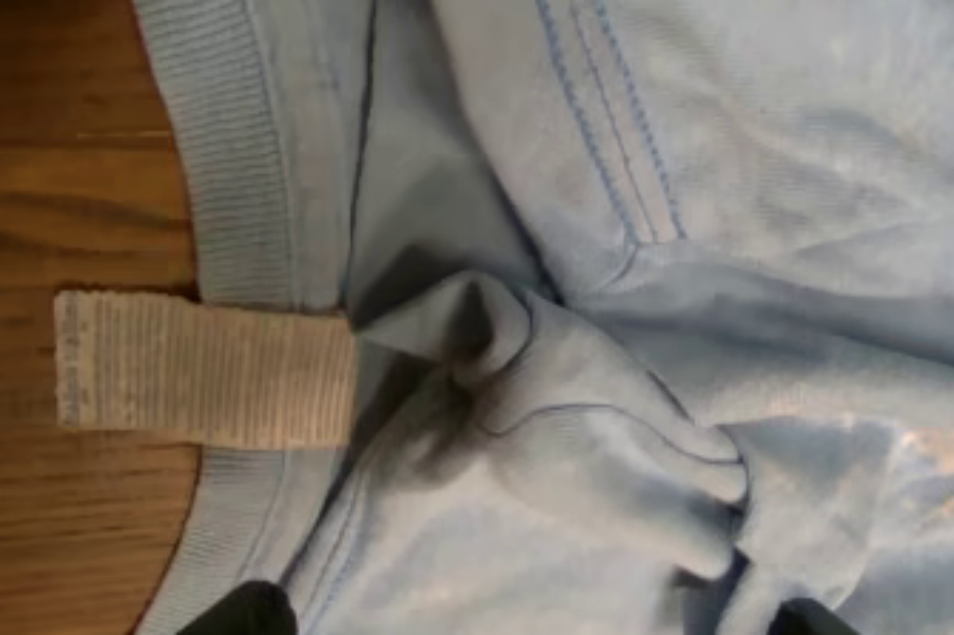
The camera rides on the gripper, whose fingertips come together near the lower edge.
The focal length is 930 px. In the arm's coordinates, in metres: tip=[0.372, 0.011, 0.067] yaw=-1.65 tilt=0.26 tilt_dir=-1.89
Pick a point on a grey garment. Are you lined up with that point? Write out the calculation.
Grey garment: at (832, 146)
Where the gripper would land: (432, 316)
Error right in the image ≈ 0.075 m
Error up in the image ≈ 0.020 m
Image right, in the arm's axes = (cos(yaw), sin(yaw)) = (cos(-1.65), sin(-1.65)) = (-0.079, -0.997)
Image up, in the arm's axes = (-sin(yaw), cos(yaw)) = (0.997, -0.079)
Move = error right × image right + error up × image up = 0.075 × (-0.079, -0.997) + 0.020 × (0.997, -0.079) = (0.014, -0.076) m
Target = tip + move = (0.372, 0.011) + (0.014, -0.076) = (0.386, -0.065) m
Distance to move = √(0.014² + (-0.076)²) = 0.077 m
Lined up (within 0.02 m)? 0.077 ≥ 0.02, so no
